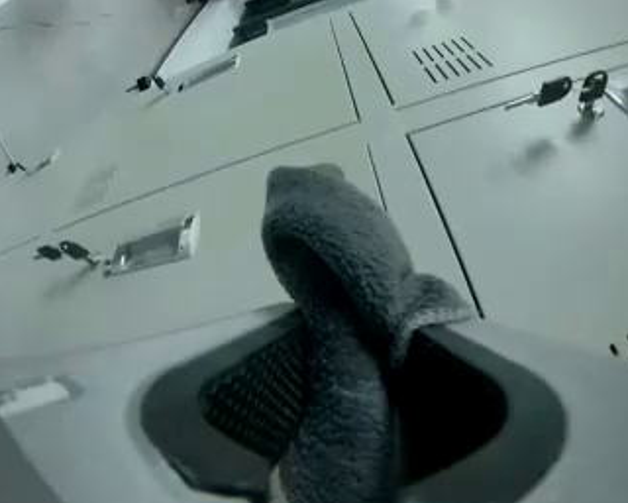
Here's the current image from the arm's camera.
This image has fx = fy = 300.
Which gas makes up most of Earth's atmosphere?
Nitrogen

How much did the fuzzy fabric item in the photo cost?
Can't tell from the photo

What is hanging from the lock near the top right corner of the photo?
Keys

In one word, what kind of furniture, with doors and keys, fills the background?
Cabinets

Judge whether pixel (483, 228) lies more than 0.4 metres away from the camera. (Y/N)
N

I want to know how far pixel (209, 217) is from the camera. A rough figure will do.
~0.24 metres

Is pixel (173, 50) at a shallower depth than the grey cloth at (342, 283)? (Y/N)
N

